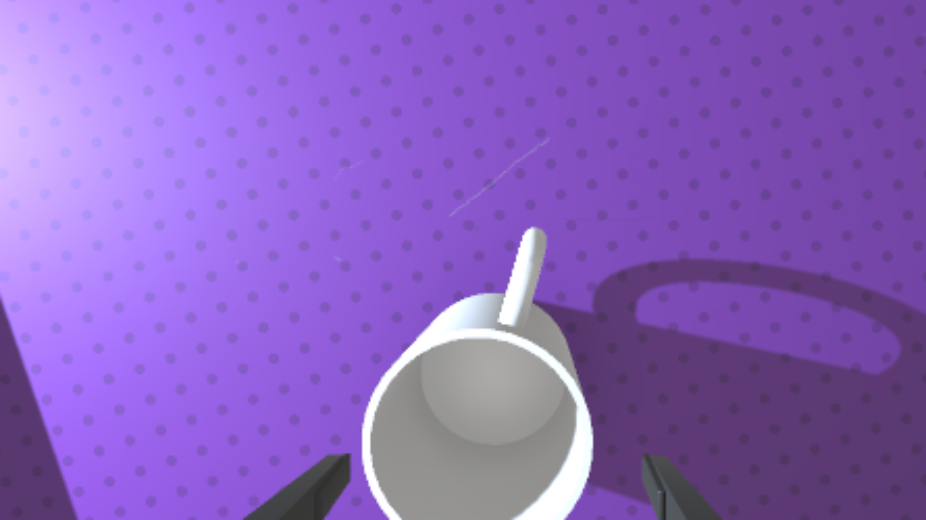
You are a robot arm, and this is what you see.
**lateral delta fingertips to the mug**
Left by 0.7 inches.

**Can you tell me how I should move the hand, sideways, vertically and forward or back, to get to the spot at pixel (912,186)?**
Right by 7.9 inches, up by 3.0 inches, forward by 7.1 inches.

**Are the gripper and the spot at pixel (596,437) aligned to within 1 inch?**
Nope.

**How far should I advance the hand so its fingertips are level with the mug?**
6.8 inches.

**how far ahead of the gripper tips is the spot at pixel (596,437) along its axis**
7.0 inches.

